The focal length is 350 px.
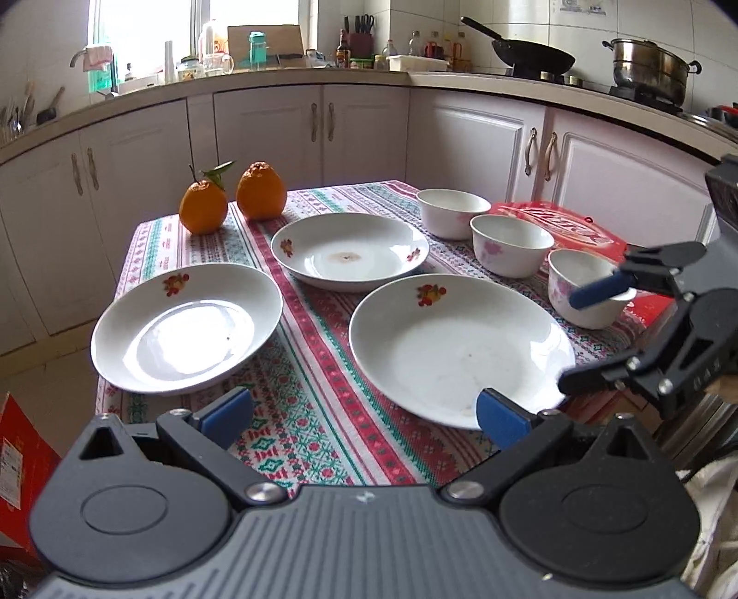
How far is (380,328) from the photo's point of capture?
0.932ft

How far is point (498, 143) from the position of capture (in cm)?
90.4

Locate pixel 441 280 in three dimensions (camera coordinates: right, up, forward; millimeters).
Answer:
(73, 28, 325)

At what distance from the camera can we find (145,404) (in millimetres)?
221

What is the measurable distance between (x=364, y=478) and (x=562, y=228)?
24.28 inches

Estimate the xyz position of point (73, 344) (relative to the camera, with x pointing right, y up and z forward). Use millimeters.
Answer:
(-1127, -132, 964)

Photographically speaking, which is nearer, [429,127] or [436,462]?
[436,462]

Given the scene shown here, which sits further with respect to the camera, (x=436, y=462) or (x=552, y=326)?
(x=552, y=326)

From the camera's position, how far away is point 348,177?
4.116ft

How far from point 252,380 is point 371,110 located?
1.20 m

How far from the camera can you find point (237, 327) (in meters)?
0.29

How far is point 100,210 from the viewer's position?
0.83m

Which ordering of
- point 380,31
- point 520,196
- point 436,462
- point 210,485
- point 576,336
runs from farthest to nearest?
point 380,31, point 520,196, point 576,336, point 436,462, point 210,485

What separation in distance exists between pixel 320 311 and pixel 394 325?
77 mm

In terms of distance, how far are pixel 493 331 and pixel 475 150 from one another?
91.9cm

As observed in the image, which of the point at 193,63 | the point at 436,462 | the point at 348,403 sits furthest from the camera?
the point at 193,63

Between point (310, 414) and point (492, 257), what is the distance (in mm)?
268

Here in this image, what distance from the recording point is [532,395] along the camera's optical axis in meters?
0.23

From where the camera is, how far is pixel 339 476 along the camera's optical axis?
190 mm

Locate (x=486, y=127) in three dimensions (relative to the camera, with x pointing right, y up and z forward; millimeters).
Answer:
(380, 572, 922)

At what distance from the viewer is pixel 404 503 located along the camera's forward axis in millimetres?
54

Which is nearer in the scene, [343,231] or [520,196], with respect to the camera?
[343,231]

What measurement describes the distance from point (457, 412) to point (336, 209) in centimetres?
43.6
